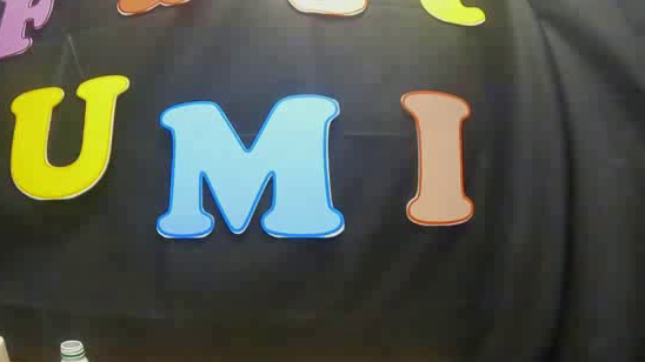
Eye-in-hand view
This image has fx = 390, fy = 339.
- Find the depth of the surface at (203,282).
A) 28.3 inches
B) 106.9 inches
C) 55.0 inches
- A)
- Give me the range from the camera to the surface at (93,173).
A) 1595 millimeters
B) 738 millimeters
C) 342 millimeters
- B)
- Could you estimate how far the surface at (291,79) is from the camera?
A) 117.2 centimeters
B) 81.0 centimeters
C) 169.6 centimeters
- B)
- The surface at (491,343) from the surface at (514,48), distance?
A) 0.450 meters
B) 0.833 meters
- B)
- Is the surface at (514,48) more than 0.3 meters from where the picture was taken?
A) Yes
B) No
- A)
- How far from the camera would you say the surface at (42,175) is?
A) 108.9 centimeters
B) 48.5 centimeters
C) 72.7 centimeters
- C)
